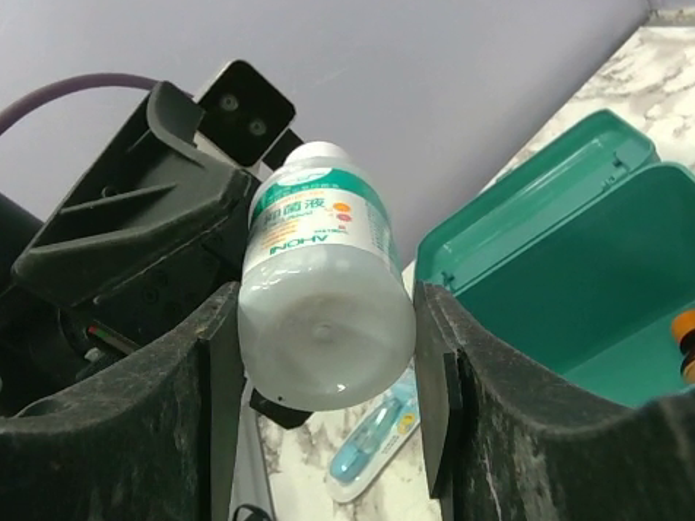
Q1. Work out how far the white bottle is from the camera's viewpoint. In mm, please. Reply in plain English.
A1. That's 128 millimetres.

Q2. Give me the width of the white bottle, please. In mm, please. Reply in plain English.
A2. About 40 millimetres across.

